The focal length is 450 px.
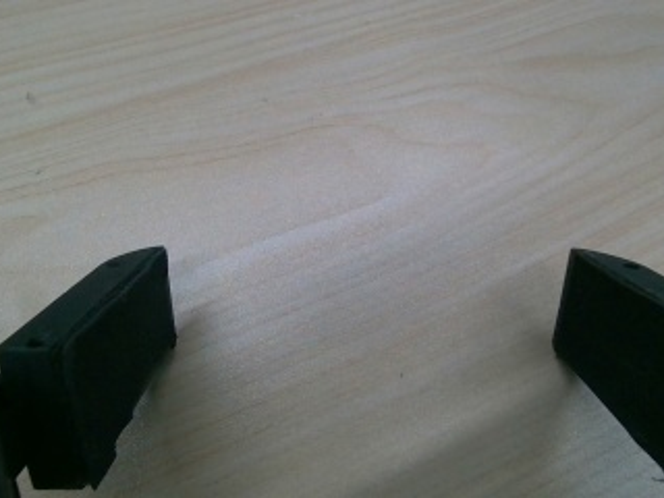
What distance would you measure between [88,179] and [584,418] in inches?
5.36

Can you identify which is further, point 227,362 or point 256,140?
point 256,140

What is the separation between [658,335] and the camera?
6.4cm

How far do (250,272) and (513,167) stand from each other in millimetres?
78

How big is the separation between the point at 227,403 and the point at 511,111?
11.4 centimetres

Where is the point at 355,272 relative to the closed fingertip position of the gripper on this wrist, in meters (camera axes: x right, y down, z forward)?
(-0.002, -0.002, -0.002)

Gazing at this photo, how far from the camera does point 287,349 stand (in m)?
0.10

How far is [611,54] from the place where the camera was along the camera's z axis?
146mm

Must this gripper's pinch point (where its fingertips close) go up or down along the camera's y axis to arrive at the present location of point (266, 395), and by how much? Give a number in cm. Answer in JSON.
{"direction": "down", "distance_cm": 2.4}

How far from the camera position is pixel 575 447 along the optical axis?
0.307 feet

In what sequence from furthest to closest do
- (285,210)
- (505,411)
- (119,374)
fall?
(285,210), (505,411), (119,374)

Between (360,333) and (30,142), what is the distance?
4.32 inches

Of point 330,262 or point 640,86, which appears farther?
point 640,86

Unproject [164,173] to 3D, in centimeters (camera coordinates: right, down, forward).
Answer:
(-4.6, -2.1, 12.4)

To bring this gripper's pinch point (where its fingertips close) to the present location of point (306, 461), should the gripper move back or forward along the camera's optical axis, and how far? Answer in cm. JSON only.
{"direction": "back", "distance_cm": 2.1}

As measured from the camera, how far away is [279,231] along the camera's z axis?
116mm

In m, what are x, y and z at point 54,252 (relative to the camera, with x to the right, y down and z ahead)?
(-0.071, 0.001, 0.113)

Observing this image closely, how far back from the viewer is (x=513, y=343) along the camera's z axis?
0.10 meters

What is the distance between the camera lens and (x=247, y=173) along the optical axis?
0.409 ft

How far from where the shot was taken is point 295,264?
11.2 cm

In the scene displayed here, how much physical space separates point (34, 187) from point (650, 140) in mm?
175

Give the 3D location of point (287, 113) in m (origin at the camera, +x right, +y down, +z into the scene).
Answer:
(-0.013, -0.041, 0.134)

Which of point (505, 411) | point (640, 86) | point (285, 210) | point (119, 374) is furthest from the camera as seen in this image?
point (640, 86)

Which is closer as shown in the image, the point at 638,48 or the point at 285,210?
the point at 285,210

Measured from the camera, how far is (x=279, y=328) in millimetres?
105

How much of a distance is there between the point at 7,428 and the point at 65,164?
0.286ft

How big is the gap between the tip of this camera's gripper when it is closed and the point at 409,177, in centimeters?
3.2
